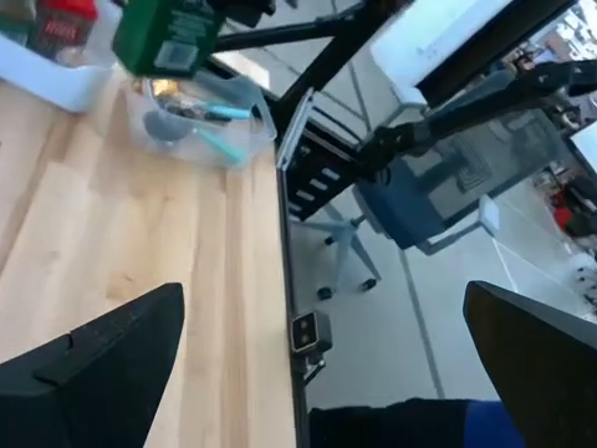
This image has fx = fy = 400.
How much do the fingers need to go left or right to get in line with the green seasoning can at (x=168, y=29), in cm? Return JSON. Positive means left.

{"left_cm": 8.8}

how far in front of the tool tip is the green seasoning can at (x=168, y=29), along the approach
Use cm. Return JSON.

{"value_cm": 18.7}

